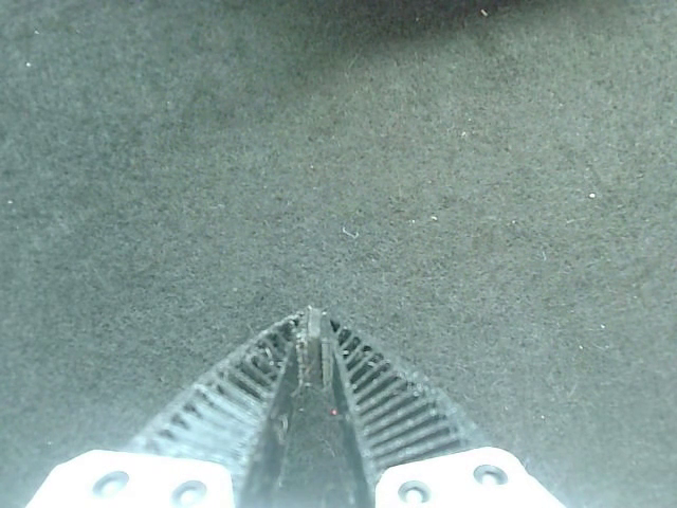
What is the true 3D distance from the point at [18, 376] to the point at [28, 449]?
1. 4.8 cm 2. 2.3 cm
2
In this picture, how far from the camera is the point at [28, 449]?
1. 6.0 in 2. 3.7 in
1
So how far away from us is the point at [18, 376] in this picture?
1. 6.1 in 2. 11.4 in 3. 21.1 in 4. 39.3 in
1
